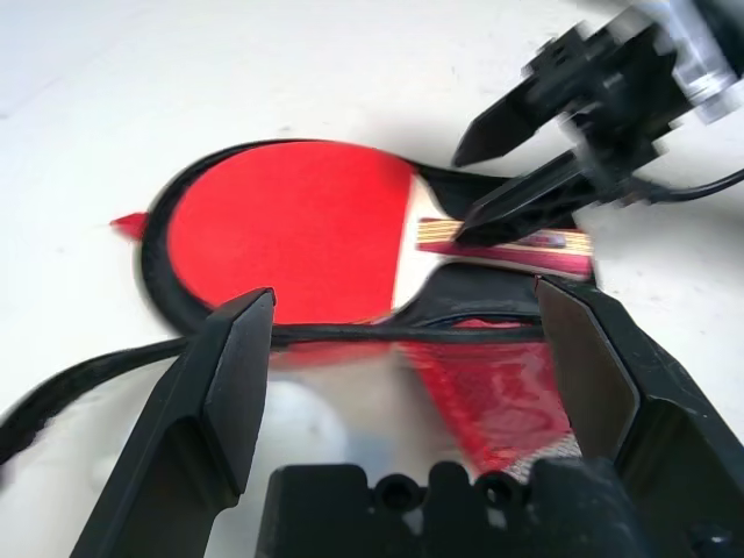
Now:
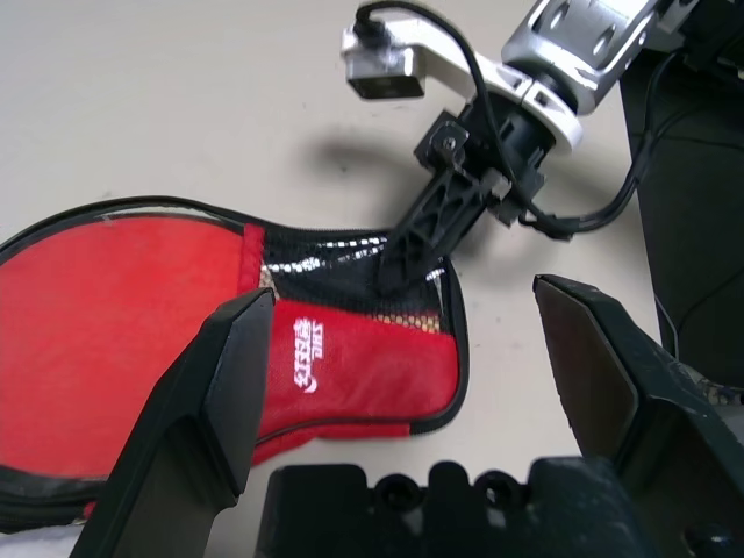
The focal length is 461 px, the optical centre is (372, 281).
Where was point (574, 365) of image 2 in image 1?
on the gripper
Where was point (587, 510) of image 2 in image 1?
on the gripper
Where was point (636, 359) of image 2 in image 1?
on the gripper
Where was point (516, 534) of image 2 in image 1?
on the gripper
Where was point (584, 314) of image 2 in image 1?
on the gripper
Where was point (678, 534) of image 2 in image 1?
on the gripper
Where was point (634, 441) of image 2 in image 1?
on the gripper
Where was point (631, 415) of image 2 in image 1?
on the gripper
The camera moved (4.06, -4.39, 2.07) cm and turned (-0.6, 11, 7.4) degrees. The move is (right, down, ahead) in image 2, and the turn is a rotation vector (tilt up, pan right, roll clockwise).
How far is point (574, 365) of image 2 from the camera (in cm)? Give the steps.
In image 1: it moves with the camera, so can't triangulate
Estimated depth ≈ 10.0 cm
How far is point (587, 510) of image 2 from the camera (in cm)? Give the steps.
In image 1: it moves with the camera, so can't triangulate
Estimated depth ≈ 5.9 cm
